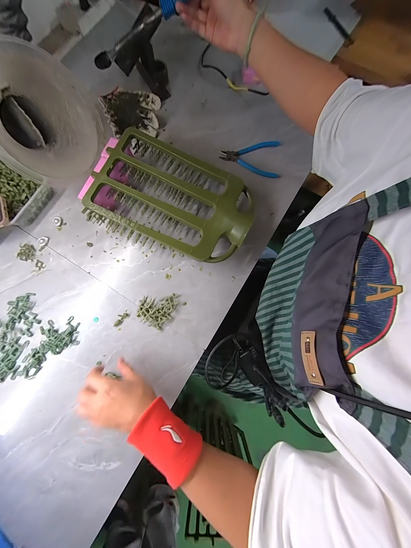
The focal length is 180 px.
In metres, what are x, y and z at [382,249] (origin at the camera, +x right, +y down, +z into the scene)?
(0.204, -0.029, 0.210)

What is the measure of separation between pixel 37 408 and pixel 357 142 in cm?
75.1

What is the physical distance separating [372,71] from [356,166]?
0.563 metres

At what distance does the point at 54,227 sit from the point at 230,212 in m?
0.433

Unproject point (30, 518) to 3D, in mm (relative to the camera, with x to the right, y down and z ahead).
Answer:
(-326, 457, 342)

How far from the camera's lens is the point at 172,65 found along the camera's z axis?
0.654 metres

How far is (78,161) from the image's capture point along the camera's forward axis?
1.502 ft

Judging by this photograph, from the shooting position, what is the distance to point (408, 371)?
15.6 cm

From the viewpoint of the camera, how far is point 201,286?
0.411 m

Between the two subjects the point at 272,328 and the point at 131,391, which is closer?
the point at 131,391

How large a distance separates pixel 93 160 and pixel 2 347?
47.7cm

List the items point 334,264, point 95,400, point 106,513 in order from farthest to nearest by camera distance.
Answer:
point 106,513
point 95,400
point 334,264

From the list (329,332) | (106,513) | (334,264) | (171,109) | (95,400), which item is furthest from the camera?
(171,109)

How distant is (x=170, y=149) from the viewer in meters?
0.404

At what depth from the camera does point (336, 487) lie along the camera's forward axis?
0.181 m

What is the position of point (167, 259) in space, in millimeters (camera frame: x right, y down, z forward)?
(-90, -33, 429)

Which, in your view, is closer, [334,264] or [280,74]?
[334,264]

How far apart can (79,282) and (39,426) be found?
29.6 cm

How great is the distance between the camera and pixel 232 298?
403 mm

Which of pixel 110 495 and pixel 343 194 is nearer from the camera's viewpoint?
pixel 343 194

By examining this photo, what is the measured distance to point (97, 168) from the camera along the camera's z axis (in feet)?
1.363

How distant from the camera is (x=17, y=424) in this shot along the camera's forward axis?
0.370 metres

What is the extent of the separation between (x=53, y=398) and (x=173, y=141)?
26.22 inches
